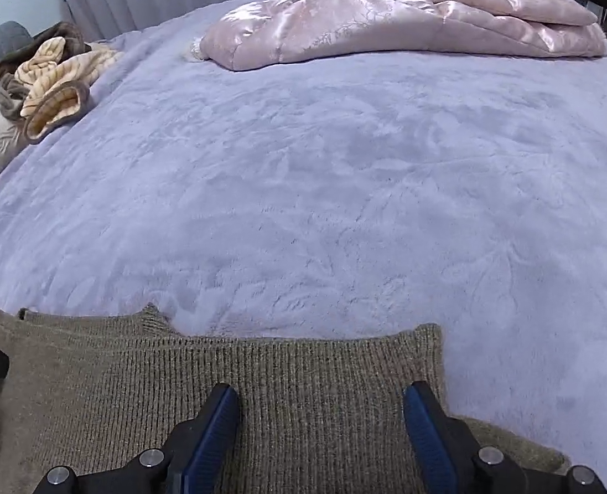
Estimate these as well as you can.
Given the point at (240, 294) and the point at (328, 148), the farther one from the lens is the point at (328, 148).
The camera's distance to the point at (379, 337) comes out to 12.0 cm.
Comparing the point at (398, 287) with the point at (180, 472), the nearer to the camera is the point at (180, 472).
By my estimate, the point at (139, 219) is 20.2 cm from the camera.
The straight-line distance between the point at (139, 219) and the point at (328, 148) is 12.6 cm.
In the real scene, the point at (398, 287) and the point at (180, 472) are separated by 10.2 cm, point to point.
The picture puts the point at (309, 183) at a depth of 18.0 cm.
